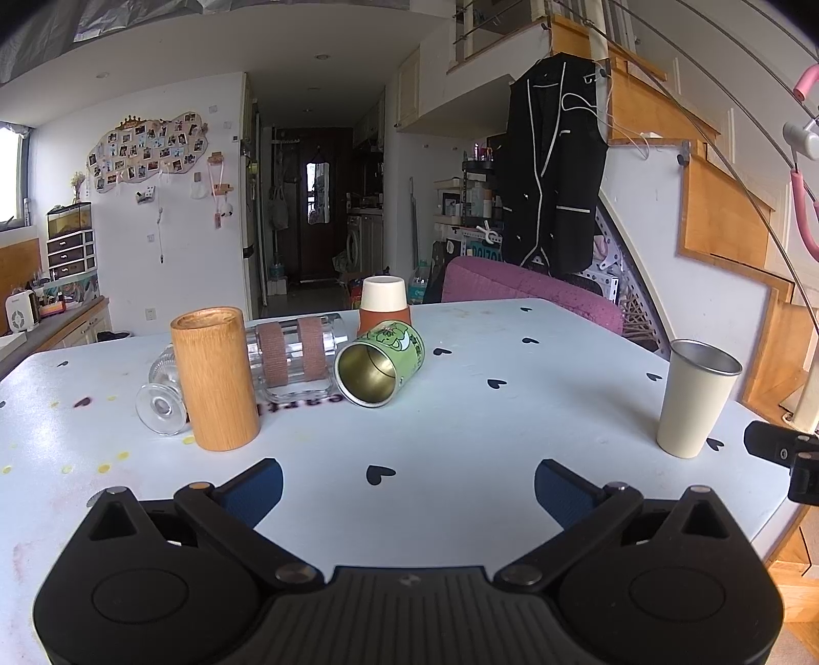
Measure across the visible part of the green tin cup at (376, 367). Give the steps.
Real size ≈ 10.7 cm
Edge pixels: (341, 391), (421, 338)
Apparent size = √((421 − 341)² + (391 − 338)²) = 96 px
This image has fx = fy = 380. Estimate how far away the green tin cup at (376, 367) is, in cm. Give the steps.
Depth = focal length × real size ÷ apparent size = 380 × 10.7 ÷ 96 = 42.4 cm
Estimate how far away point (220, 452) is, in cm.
31.6
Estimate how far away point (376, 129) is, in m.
2.92
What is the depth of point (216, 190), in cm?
203.4
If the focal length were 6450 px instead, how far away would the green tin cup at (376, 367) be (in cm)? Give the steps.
Depth = focal length × real size ÷ apparent size = 6450 × 10.7 ÷ 96 = 718.9 cm
